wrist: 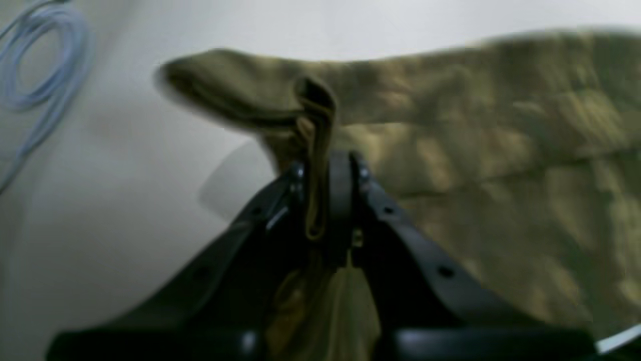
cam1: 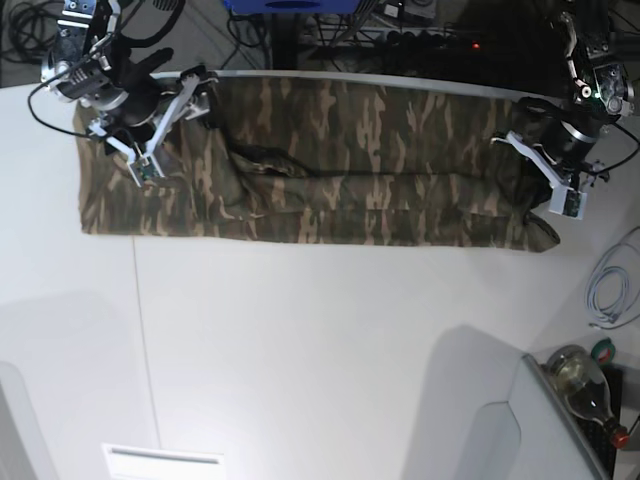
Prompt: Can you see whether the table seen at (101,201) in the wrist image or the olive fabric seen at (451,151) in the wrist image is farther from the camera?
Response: the table

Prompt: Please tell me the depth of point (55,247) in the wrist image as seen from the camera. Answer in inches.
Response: ~8.8 inches

